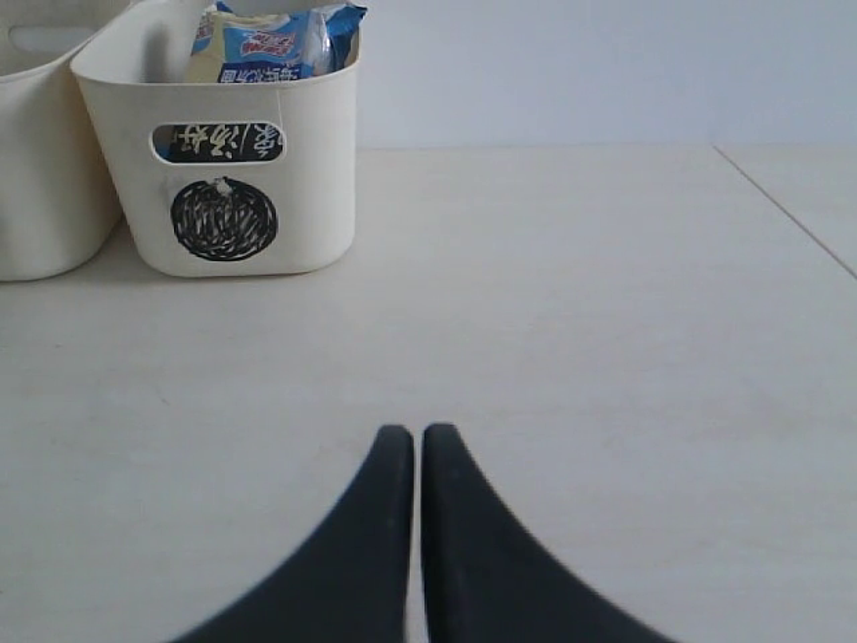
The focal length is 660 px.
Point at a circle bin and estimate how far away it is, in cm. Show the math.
Position in the image: (287, 206)
Edge pixels: (99, 138), (355, 138)
Apparent size = 355 - 99 = 256 px
Actual size ≈ 15.6 cm
Depth = focal length · actual size / apparent size = 660 · 15.6 / 256 = 40.2 cm
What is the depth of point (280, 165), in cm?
41.4
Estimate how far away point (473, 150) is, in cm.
65.9
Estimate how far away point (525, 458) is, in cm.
33.8
